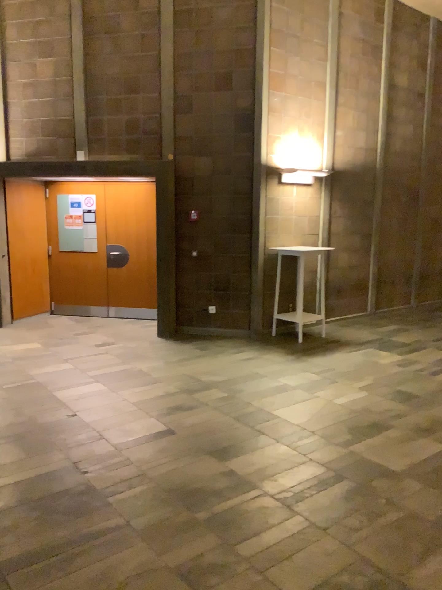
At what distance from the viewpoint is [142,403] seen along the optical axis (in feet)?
13.2

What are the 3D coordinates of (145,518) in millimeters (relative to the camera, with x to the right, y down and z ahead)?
(-381, 1168, 2480)

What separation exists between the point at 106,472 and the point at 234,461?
0.79 m

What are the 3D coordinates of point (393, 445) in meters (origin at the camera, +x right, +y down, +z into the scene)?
(1.18, 1.06, 3.33)

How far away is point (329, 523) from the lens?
8.11 ft

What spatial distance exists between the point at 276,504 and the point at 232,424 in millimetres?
1054

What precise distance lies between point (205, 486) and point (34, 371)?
2690 millimetres

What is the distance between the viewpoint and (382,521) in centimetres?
250

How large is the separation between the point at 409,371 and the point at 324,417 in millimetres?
1535

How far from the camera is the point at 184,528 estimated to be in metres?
2.41

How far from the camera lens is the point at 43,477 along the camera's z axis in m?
2.85

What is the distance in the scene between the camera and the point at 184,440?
3.37 metres

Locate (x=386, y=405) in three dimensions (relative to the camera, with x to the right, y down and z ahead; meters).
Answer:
(1.37, 0.96, 4.02)

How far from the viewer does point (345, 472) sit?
2.96 meters

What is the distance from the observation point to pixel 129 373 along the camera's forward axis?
4773mm

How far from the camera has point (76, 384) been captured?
4438 millimetres
